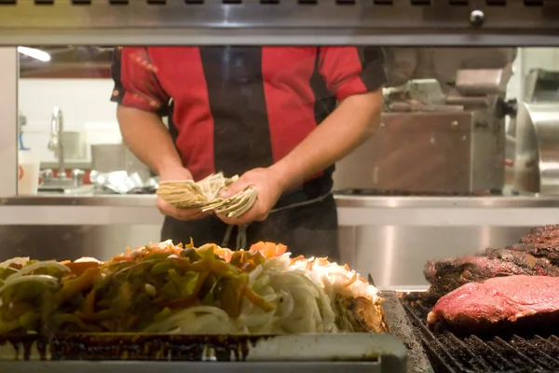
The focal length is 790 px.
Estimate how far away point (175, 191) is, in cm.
186.9
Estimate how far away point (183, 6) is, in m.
1.584
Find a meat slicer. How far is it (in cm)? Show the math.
Location: (436, 124)
Edges: (365, 193), (512, 48)
Size in the image = sqrt((512 - 365)^2 + (193 - 48)^2) = 206 px
True size: about 55.0 cm
Depth = focal length * true size / size in the image = 790 * 55.0 / 206 = 210.9 cm
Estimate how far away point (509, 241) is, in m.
2.166
